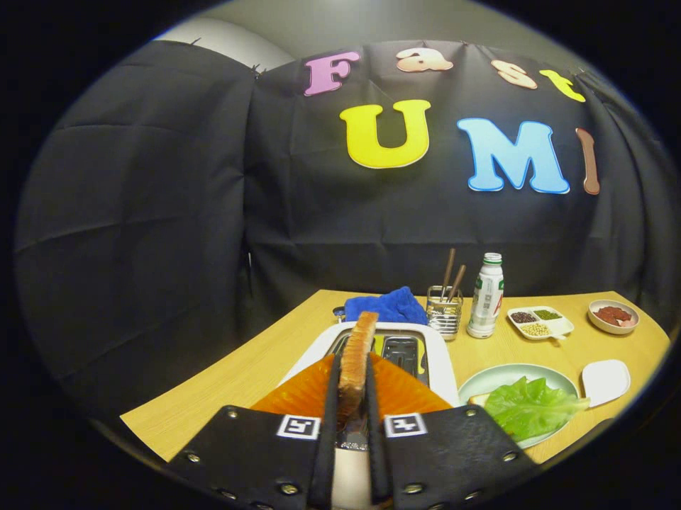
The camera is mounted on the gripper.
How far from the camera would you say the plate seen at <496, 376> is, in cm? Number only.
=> 25.8
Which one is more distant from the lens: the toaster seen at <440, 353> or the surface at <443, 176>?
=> surface at <443, 176>
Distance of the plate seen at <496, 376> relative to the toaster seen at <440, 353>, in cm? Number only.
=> 23.6
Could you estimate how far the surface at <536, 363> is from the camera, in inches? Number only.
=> 10.6
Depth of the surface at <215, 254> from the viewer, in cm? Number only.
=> 79.1
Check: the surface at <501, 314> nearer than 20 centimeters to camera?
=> no
